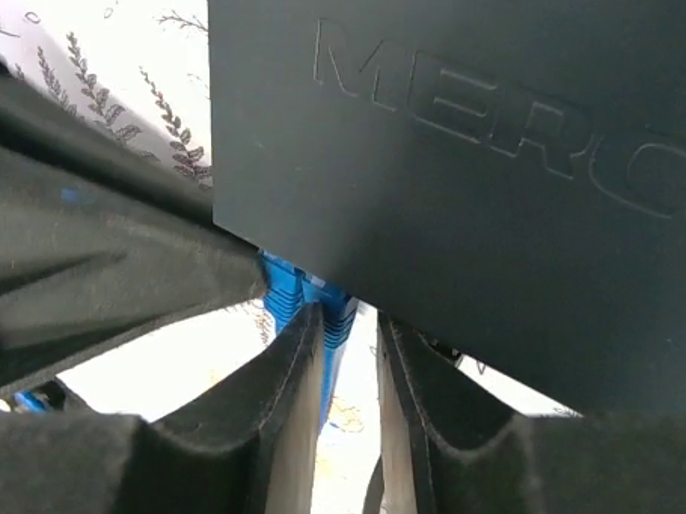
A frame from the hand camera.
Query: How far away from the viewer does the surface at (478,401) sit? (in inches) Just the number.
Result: 3.3
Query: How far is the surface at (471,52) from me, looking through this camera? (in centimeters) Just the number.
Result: 8.4
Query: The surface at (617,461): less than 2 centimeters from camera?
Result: no
